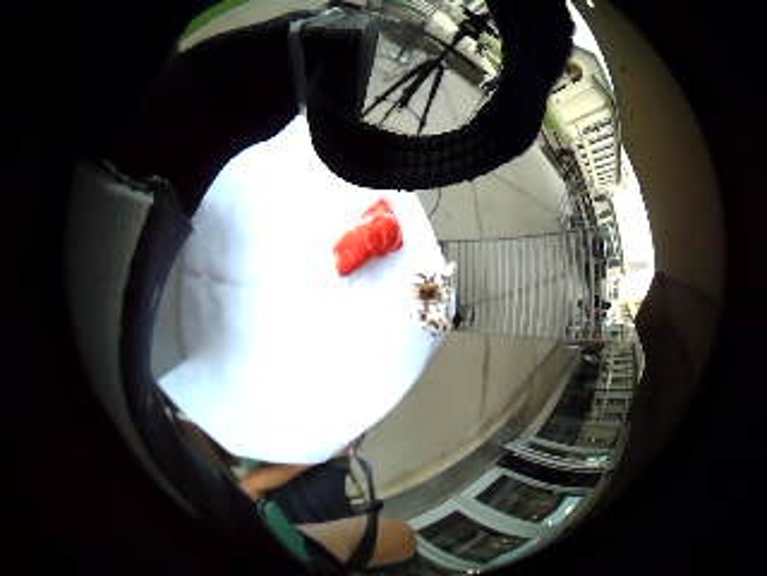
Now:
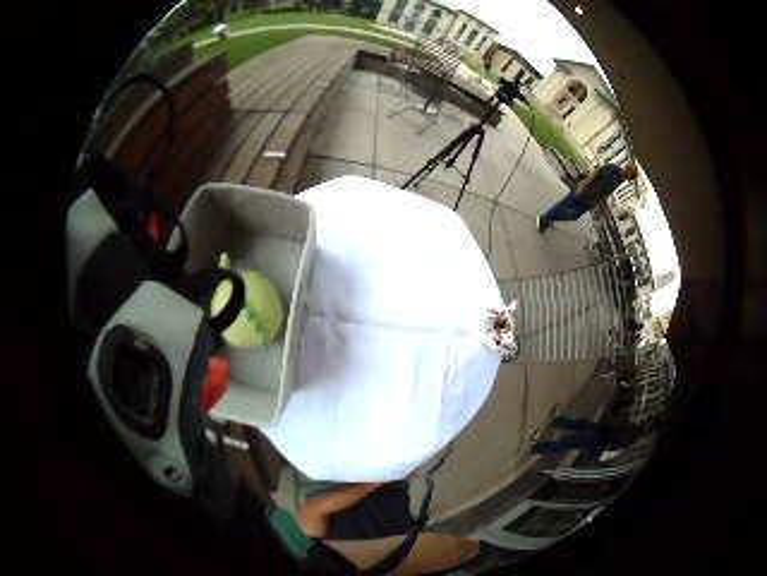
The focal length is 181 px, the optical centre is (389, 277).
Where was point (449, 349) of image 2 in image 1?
[359, 319]
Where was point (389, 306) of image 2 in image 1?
[272, 261]
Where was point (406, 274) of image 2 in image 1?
[297, 219]
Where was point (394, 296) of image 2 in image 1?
[279, 248]
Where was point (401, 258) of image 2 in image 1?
[292, 197]
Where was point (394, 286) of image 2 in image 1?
[279, 235]
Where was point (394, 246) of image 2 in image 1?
[284, 182]
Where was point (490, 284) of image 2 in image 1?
[426, 237]
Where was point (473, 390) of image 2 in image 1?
[398, 369]
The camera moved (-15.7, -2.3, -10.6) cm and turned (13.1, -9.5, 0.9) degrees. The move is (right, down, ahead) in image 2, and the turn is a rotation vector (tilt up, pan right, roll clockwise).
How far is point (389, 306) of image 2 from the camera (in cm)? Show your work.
Match in image 1: (272, 261)
Lens distortion: too large to triangulate
Depth by eye ~ 41.9 cm
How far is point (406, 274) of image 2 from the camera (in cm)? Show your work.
Match in image 1: (297, 219)
Lens distortion: too large to triangulate
Depth by eye ~ 44.6 cm
